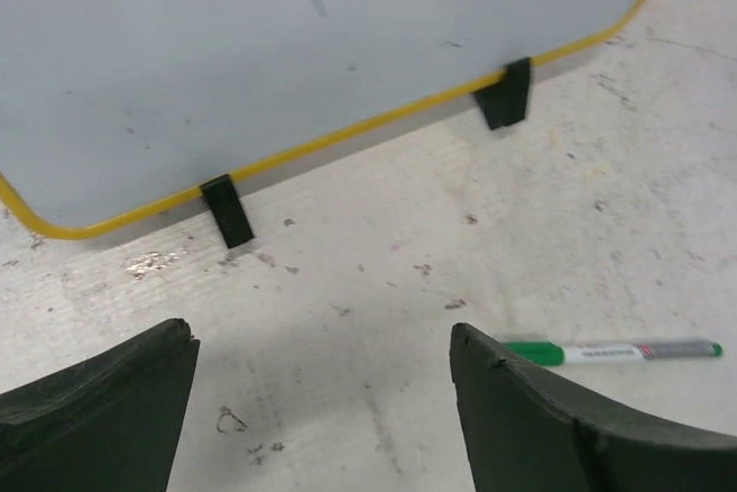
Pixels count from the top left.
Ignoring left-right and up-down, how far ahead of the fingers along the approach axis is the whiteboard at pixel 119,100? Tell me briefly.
Estimated 6.3 cm.

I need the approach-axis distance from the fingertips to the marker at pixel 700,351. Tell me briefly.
About 6.0 cm.

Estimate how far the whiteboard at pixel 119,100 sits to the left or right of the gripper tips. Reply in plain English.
Roughly 6.7 cm to the left for the whiteboard at pixel 119,100.

